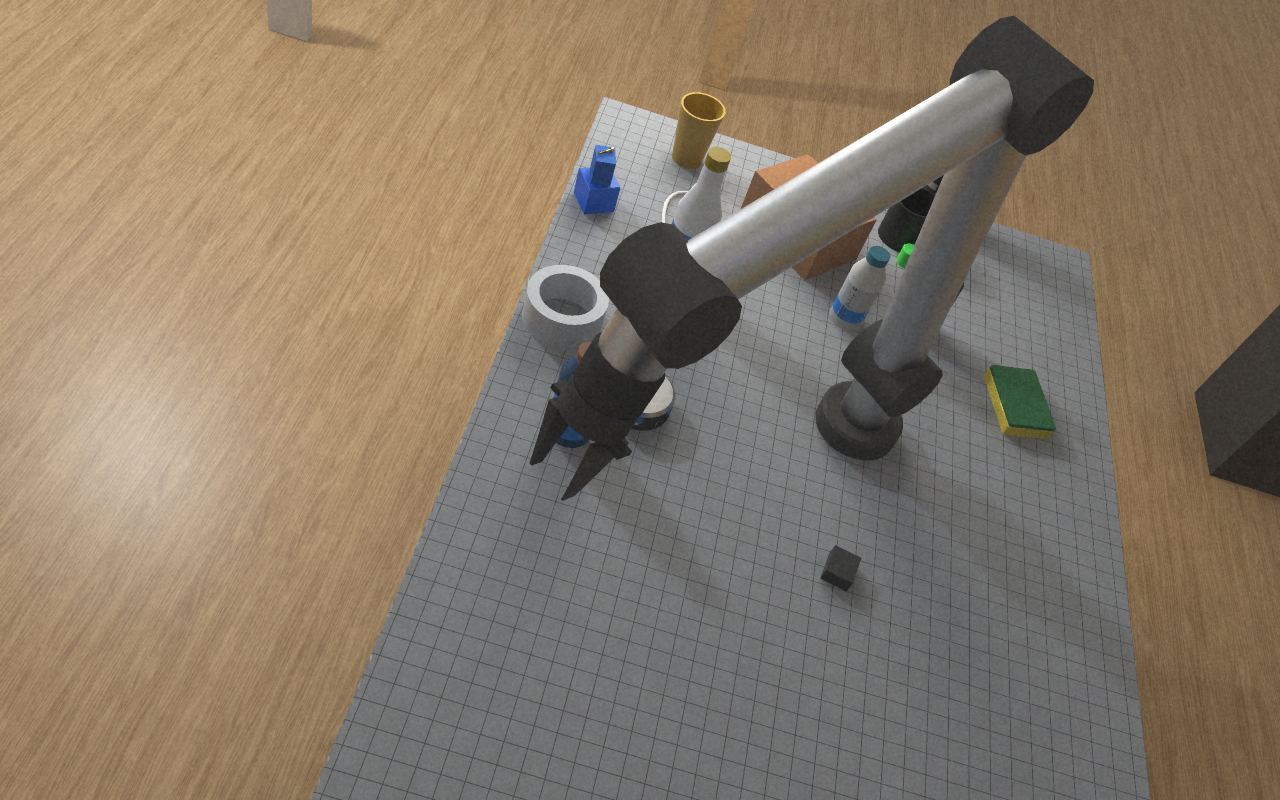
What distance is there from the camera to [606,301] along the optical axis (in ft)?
4.605

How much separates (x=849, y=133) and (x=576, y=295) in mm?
1817

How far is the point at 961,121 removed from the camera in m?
0.927

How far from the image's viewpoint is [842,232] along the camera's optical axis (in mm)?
926

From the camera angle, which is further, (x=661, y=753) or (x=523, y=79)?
(x=523, y=79)

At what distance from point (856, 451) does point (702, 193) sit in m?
0.384

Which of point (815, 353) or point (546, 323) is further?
point (815, 353)

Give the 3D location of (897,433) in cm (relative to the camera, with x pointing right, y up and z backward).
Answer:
(33.1, -4.3, -139.0)

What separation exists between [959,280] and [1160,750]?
129.0 cm

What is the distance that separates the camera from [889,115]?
10.260ft

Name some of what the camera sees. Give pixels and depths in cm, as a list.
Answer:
- sponge (1019, 402): 149.2 cm
- cup (696, 128): 162.9 cm

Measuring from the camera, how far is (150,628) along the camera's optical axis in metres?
1.708

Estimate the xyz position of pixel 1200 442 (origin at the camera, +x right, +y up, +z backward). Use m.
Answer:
(1.318, -0.100, -2.540)

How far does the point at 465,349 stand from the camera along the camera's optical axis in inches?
87.18

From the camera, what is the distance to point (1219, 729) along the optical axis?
204.2cm

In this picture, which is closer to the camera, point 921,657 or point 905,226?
point 921,657

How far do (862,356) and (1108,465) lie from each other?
0.440 m

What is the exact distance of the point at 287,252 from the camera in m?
2.272
